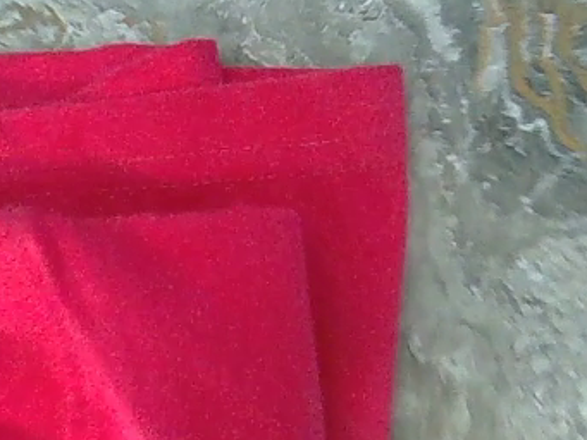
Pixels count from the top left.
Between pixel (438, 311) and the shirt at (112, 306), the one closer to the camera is the shirt at (112, 306).
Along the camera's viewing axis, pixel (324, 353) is 144 mm out.
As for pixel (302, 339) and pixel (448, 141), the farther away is pixel (448, 141).
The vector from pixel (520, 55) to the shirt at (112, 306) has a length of 103 mm.
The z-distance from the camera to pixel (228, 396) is 126 mm.
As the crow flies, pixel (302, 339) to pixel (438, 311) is 35 mm.
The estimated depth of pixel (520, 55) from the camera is 155 mm.
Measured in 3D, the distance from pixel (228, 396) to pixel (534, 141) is 86 mm.
